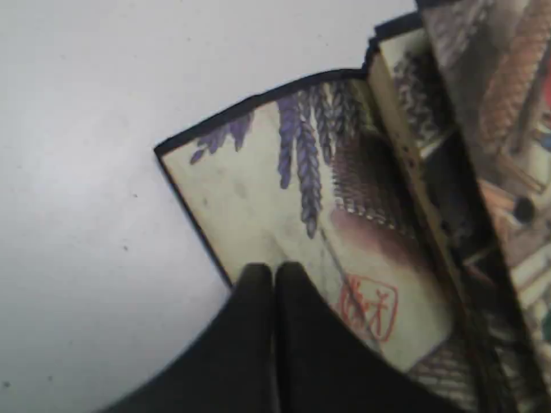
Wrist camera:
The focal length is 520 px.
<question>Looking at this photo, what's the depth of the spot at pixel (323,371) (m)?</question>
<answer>Approximately 0.073 metres.</answer>
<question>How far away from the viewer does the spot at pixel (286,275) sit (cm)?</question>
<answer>Approximately 10.9 centimetres.</answer>
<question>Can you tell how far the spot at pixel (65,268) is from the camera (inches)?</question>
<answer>Approximately 4.8 inches.</answer>
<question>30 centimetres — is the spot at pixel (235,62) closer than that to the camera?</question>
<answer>Yes.</answer>
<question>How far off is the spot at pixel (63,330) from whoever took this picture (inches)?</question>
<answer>Approximately 4.8 inches.</answer>
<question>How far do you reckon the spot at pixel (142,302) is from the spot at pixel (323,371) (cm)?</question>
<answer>Approximately 6.5 centimetres.</answer>
